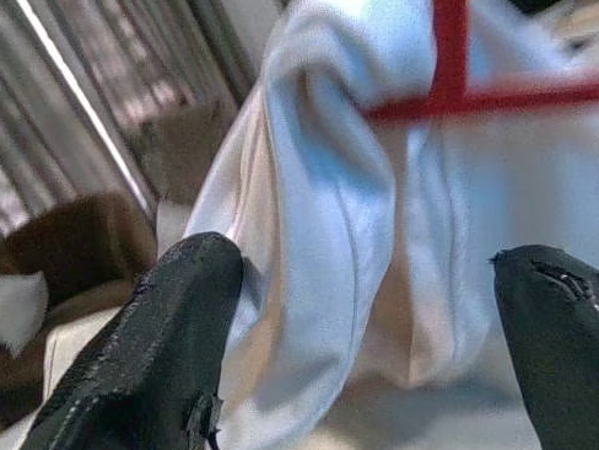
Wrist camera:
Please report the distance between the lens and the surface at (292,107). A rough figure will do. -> 98 millimetres
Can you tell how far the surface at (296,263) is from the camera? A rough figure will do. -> 102 millimetres
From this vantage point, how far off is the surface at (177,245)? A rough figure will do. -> 96 millimetres
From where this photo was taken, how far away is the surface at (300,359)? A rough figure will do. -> 104 millimetres
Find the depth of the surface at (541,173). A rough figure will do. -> 120 millimetres
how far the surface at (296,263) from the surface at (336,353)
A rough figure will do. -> 21 millimetres
